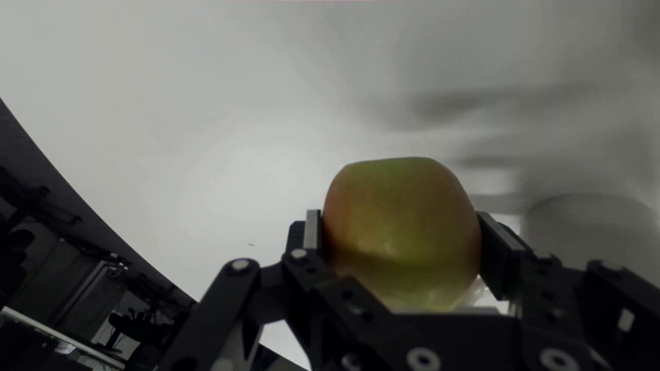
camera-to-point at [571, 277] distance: 4.5 inches.
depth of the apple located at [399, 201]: 5.3 inches.
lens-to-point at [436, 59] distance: 6.2 inches.
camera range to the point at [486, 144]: 7.1 inches.
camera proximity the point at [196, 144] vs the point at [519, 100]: The point at [519, 100].
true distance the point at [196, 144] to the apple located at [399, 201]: 7.1 inches.
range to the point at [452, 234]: 5.3 inches.
